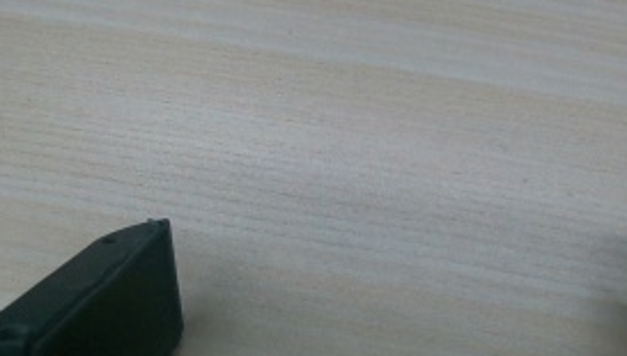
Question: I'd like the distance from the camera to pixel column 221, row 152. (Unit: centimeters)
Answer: 12.0 cm.

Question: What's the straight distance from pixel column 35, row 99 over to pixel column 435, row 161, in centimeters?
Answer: 10.0 cm.

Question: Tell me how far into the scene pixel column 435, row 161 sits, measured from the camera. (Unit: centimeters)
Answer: 11.4 cm.

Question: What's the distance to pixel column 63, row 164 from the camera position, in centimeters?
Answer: 12.2 cm.

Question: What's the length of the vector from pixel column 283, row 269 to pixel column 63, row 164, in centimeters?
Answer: 5.9 cm.

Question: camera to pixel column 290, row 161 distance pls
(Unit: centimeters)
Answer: 11.7 cm.

